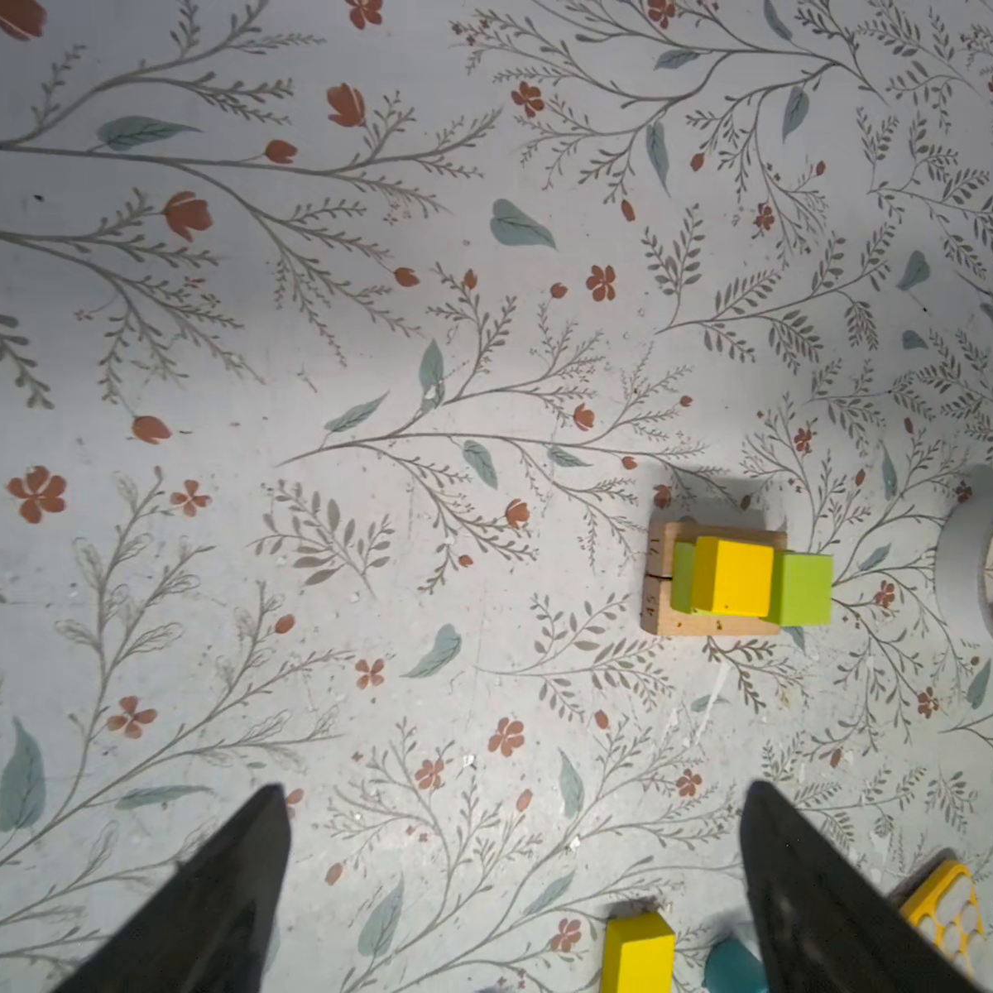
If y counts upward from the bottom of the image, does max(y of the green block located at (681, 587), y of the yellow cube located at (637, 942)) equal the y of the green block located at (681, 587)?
yes
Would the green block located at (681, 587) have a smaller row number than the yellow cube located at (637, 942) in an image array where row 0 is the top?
yes
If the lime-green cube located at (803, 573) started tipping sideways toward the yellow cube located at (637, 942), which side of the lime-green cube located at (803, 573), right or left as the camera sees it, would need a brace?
left
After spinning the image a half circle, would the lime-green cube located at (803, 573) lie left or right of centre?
left
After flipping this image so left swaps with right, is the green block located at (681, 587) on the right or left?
left
